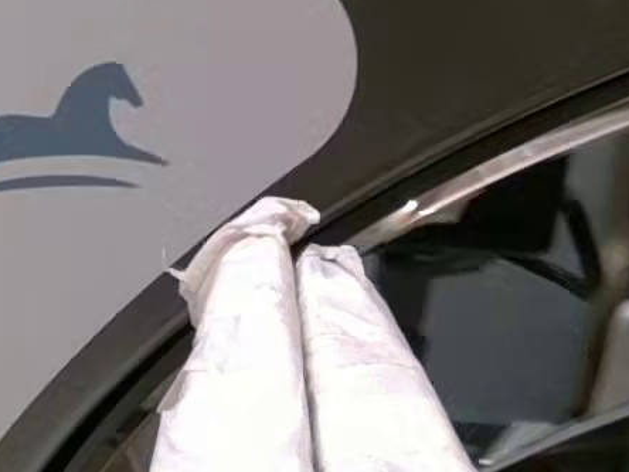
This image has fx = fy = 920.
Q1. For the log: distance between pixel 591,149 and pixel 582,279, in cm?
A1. Looks like 2.7 cm.

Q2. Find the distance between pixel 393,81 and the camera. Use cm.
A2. Estimated at 17.5 cm.

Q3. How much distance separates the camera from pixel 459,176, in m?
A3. Around 0.180 m.

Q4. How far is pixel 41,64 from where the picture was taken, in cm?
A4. 17.4 cm or so.

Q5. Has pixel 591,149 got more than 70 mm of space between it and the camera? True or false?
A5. True

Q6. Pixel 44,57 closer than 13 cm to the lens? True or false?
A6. False

